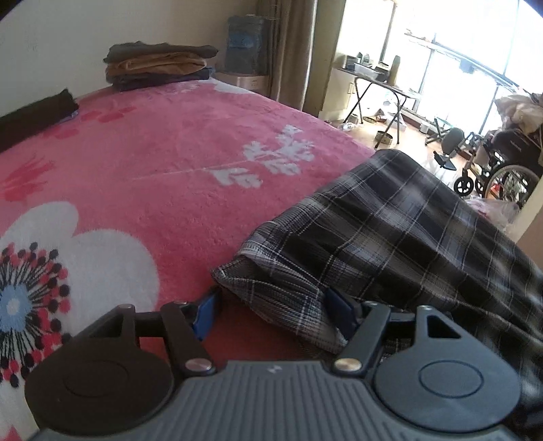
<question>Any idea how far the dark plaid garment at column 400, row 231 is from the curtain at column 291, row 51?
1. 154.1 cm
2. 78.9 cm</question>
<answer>1</answer>
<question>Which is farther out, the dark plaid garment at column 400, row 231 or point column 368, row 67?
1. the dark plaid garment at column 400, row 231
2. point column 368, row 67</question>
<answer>2</answer>
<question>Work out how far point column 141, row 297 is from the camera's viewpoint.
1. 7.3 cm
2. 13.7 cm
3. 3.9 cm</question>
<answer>2</answer>
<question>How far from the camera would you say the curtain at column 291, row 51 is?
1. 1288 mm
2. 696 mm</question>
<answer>1</answer>
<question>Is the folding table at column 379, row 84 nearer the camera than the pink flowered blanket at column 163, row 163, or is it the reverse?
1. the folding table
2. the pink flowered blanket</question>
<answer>2</answer>
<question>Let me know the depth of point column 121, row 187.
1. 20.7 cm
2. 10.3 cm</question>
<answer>1</answer>
